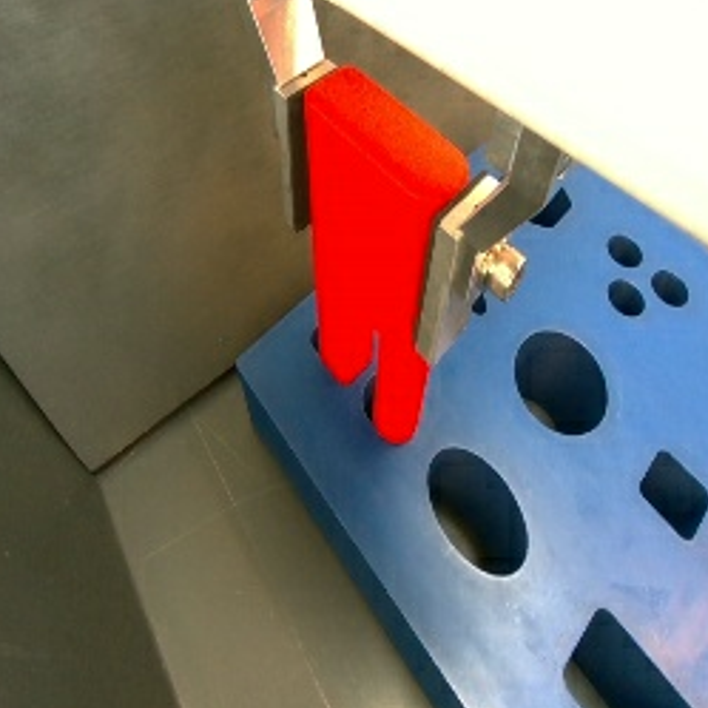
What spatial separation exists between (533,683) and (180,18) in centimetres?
27.2

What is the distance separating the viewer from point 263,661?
20.0 cm

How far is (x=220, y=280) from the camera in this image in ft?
0.81

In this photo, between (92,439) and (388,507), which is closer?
(388,507)

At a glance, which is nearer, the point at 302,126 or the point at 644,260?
the point at 302,126

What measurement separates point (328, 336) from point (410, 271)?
0.212ft

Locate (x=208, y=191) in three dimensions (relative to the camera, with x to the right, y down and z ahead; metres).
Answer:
(-0.079, -0.066, 0.239)

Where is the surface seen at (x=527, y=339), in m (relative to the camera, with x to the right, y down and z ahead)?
(0.085, -0.005, 0.220)

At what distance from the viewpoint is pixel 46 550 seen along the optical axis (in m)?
0.17

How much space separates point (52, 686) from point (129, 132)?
182mm

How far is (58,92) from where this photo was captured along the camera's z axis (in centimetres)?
20.2

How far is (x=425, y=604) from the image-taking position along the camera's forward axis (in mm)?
167

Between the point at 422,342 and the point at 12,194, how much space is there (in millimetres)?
196

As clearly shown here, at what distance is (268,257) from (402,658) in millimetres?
173

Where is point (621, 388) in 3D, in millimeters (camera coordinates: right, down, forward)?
(124, 12, 209)

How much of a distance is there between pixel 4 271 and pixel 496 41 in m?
0.22

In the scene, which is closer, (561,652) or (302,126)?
(302,126)

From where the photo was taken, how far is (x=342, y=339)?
0.589 feet

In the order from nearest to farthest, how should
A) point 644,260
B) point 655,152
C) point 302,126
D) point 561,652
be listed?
1. point 655,152
2. point 302,126
3. point 561,652
4. point 644,260

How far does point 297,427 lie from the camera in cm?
19.5

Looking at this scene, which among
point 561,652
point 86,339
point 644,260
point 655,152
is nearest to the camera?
point 655,152

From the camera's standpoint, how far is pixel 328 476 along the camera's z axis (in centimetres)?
18.6

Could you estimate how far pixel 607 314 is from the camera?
8.96 inches
